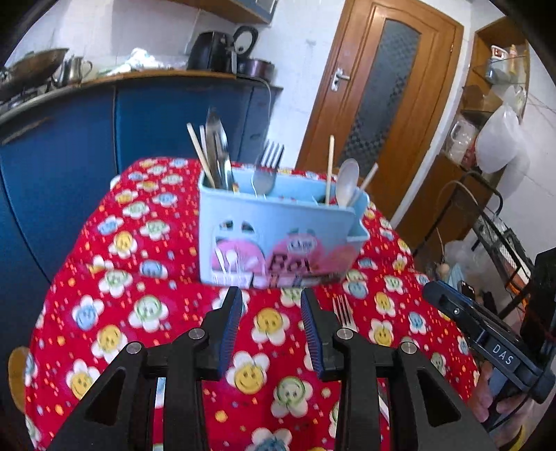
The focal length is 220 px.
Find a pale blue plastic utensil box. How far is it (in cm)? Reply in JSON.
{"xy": [275, 240], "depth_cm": 19.9}
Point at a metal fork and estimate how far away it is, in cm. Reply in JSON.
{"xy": [265, 176], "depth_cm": 22.4}
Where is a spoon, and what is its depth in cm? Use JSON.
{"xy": [348, 176], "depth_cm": 23.5}
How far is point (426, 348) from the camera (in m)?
0.20
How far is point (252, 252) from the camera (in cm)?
20.1
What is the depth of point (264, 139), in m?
1.55
